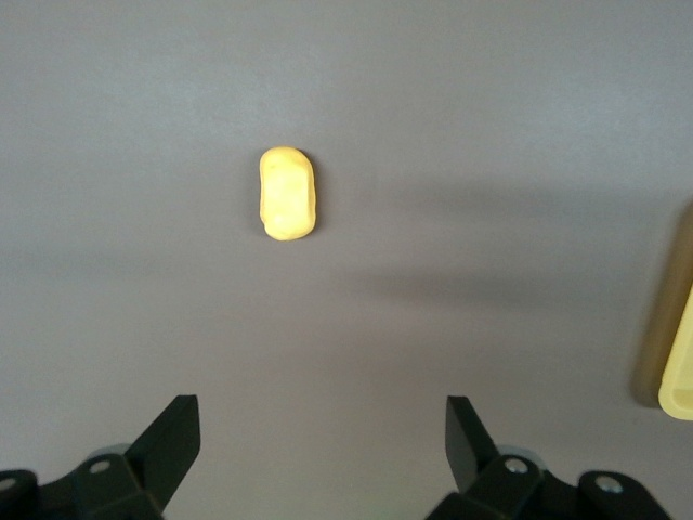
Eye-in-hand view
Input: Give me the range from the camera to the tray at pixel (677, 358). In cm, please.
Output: 44.7 centimeters
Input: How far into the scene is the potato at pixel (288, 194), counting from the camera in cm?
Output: 39.4 centimeters
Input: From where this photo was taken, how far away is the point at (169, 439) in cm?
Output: 12.6 centimeters
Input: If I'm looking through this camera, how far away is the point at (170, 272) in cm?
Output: 45.8 centimeters
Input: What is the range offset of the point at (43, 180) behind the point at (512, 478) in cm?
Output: 33.5 centimeters
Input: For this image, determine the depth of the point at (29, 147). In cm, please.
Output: 42.6 centimeters
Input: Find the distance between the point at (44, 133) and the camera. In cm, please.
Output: 42.2 centimeters
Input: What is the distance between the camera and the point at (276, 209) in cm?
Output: 39.7 centimeters
